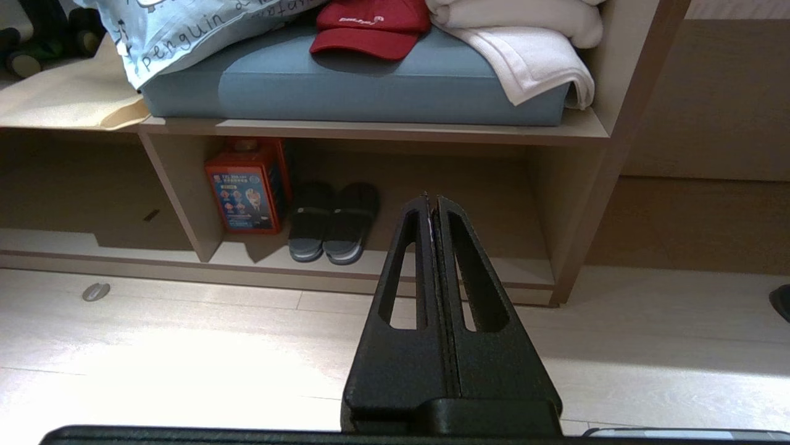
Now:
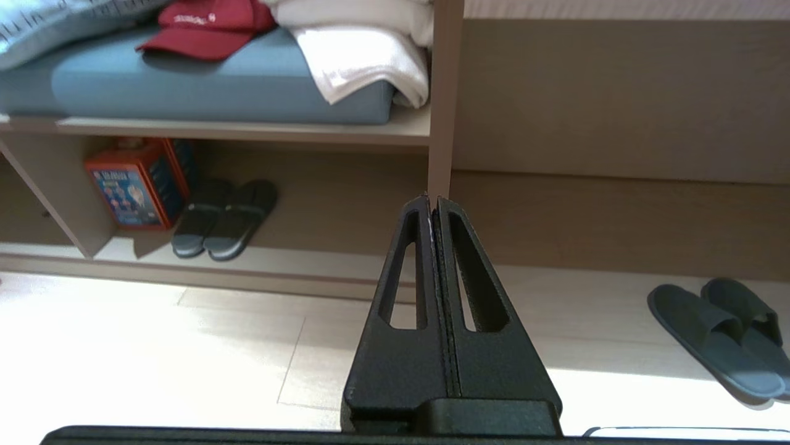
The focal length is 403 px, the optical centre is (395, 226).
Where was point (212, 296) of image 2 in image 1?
[330, 301]
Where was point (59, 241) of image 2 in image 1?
[168, 246]
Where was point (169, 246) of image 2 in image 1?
[285, 250]
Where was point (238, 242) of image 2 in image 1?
[357, 246]
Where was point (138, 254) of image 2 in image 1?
[254, 259]
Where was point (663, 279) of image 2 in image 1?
[784, 279]
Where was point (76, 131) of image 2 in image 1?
[235, 133]
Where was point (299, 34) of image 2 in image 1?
[470, 36]
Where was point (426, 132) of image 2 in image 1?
[604, 134]
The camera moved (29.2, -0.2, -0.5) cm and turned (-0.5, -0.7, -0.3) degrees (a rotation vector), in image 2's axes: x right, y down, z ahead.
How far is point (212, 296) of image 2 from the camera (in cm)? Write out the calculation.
Match in image 1: (330, 301)
Lens distortion: small
With the camera's turn undone = (330, 301) rotated by (0.5, 0.7, 0.3) degrees = (335, 297)
Disparity in x = 335 - 212 = 123 px
Pixels from centre = 335 - 395 = -60 px
Depth = (focal length * move right - pixels from centre * move ahead) / disparity = (403 * 29.2 - (-60) * (-0.5)) / 123 = (11767.6 - 30) / 123 = 11737.6 / 123 = 95.4 cm
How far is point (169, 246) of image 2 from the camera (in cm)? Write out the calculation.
Match in image 1: (285, 250)
Lens distortion: small
With the camera's turn undone = (285, 250) rotated by (0.5, 0.7, 0.3) degrees = (290, 246)
Disparity in x = 290 - 169 = 121 px
Pixels from centre = 290 - 395 = -105 px
Depth = (focal length * move right - pixels from centre * move ahead) / disparity = (403 * 29.2 - (-105) * (-0.5)) / 121 = (11767.6 - 52.5) / 121 = 11715.1 / 121 = 96.8 cm
